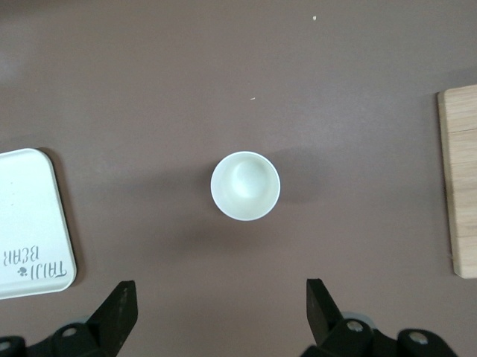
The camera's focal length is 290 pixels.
the cup located at (246, 178) vertical displacement from fingertip boresight, wrist camera	up: 0.034 metres
the wooden cutting board located at (457, 102) vertical displacement from fingertip boresight, wrist camera	up: 0.131 metres
end effector lateral offset to the wooden cutting board located at (457, 102)	right: 0.274 metres
required lateral move for the cup located at (246, 178)	right
end effector to the cup located at (246, 178) axial	0.236 metres
